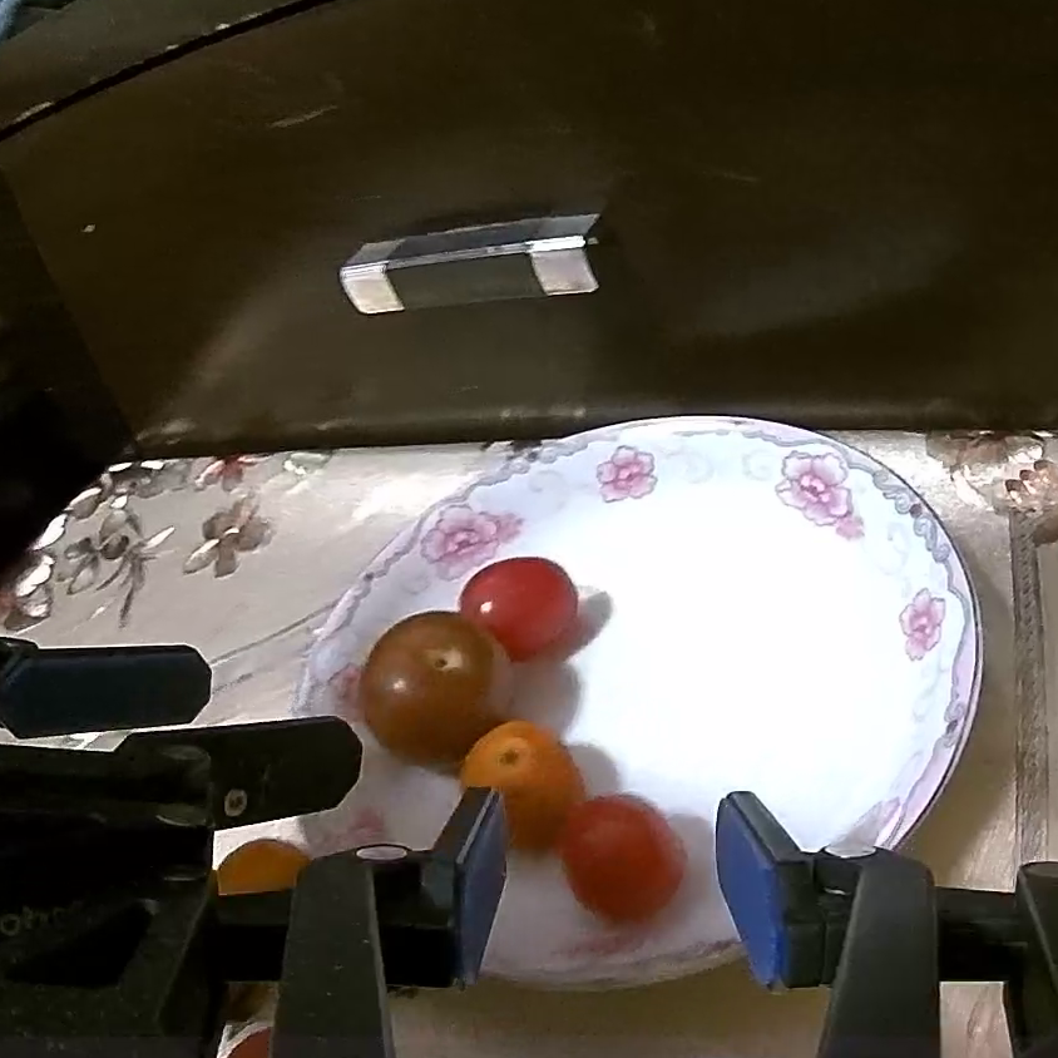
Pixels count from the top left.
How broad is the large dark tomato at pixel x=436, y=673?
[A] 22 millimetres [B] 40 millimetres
B

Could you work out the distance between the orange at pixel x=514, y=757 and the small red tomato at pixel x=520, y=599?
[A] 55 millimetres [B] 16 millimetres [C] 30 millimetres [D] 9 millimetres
A

